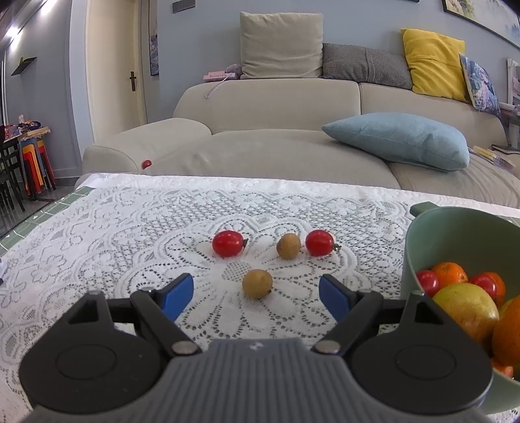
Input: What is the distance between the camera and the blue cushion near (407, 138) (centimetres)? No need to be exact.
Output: Looking through the camera, the blue cushion near (407, 138) is about 54 centimetres away.
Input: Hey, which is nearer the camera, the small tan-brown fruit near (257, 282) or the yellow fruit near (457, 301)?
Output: Depth-wise, of the small tan-brown fruit near (257, 282) and the yellow fruit near (457, 301), the nearer is the yellow fruit.
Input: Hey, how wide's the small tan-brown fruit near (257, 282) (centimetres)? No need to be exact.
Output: The small tan-brown fruit near (257, 282) measures 3 centimetres across.
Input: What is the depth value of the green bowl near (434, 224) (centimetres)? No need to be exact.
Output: The green bowl near (434, 224) is at a depth of 17 centimetres.
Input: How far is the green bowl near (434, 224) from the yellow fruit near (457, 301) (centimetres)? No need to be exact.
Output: The yellow fruit near (457, 301) lies at a distance from the green bowl near (434, 224) of about 8 centimetres.
